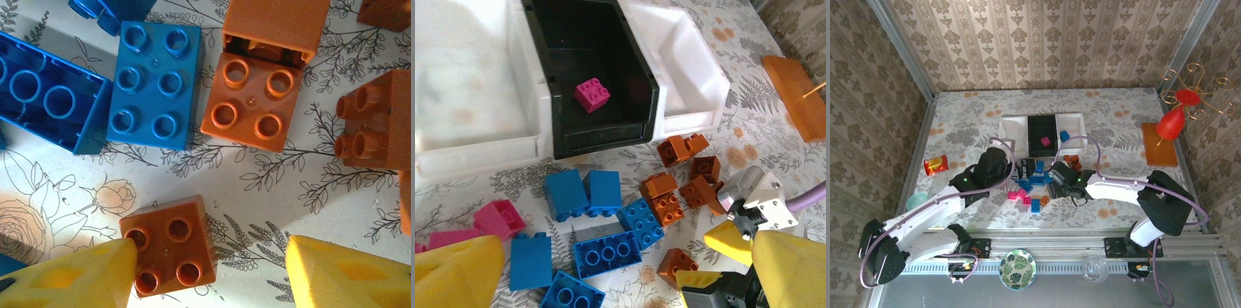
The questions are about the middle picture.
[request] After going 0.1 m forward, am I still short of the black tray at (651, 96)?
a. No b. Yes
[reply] b
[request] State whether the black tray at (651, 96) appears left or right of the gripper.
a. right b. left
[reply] a
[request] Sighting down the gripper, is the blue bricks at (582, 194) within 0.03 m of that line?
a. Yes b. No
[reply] b
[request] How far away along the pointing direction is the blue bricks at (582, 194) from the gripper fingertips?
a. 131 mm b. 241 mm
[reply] a
